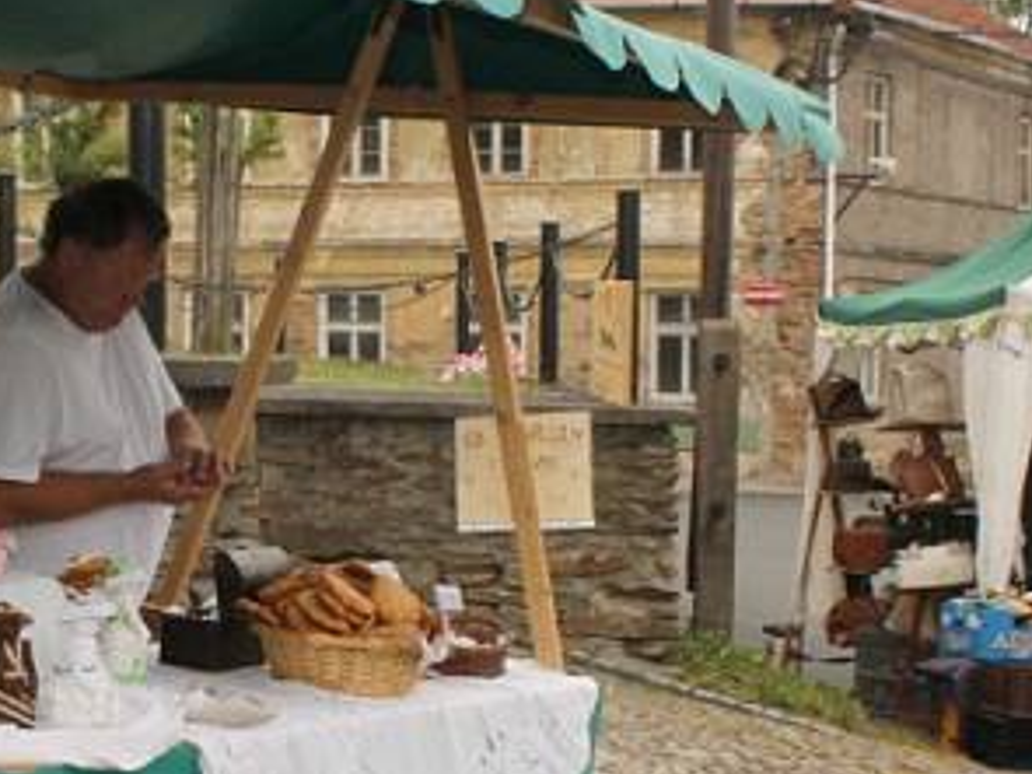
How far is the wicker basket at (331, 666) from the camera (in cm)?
454.7
